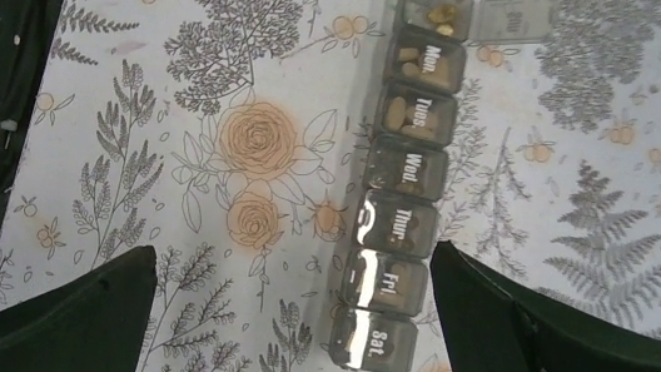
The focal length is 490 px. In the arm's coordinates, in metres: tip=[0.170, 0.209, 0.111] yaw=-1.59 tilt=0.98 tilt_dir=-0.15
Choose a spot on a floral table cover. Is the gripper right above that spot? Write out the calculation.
Floral table cover: pixel (207, 98)
Going straight down, the gripper lands at: (255, 251)
Offset right in the image ≈ -0.026 m
Offset up in the image ≈ 0.077 m
Image right, in the arm's axes = (cos(yaw), sin(yaw)) = (cos(-1.59), sin(-1.59)) = (-0.019, -1.000)
Image up, in the arm's axes = (-sin(yaw), cos(yaw)) = (1.000, -0.019)
Move = offset right × image right + offset up × image up = -0.026 × (-0.019, -1.000) + 0.077 × (1.000, -0.019) = (0.077, 0.025) m
New position = tip + move = (0.170, 0.209) + (0.077, 0.025) = (0.247, 0.234) m
Distance to move = √(0.077² + 0.025²) = 0.081 m
Lined up (within 0.02 m)? 0.081 ≥ 0.02, so no
